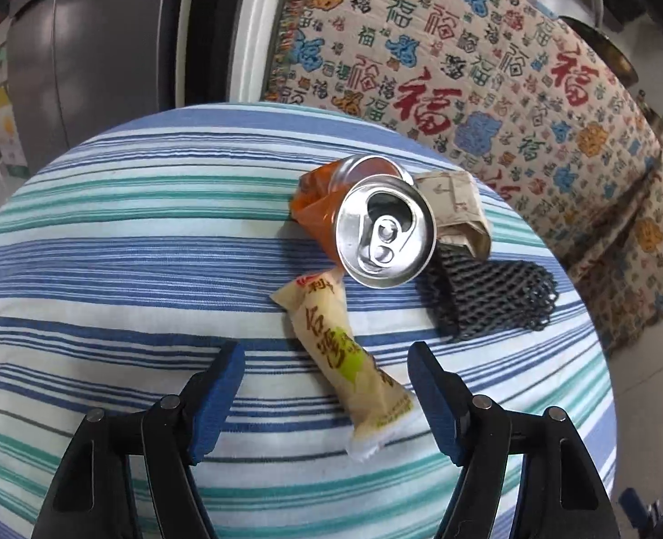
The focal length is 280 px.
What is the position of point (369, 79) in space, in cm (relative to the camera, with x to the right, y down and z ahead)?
(6.8, -33.5, 41.3)

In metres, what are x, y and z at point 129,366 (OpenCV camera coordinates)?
(-0.091, 0.043, 0.098)

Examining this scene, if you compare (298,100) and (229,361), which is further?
(298,100)

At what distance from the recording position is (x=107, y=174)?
0.161 metres

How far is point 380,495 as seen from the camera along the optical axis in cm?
9.4

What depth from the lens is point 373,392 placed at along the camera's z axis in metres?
0.103

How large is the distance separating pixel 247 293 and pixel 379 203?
0.078m

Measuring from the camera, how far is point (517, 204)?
0.554 m

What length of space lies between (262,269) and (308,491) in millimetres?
113

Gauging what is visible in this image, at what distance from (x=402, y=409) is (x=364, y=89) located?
1.647 ft

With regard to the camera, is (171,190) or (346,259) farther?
(171,190)

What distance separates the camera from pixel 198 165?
0.624 ft

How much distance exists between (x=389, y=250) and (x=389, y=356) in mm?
57

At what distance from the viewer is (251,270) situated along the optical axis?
148mm

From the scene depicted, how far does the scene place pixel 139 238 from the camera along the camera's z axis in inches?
5.46

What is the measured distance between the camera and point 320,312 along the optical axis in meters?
0.121

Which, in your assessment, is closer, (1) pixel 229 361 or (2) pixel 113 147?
(1) pixel 229 361
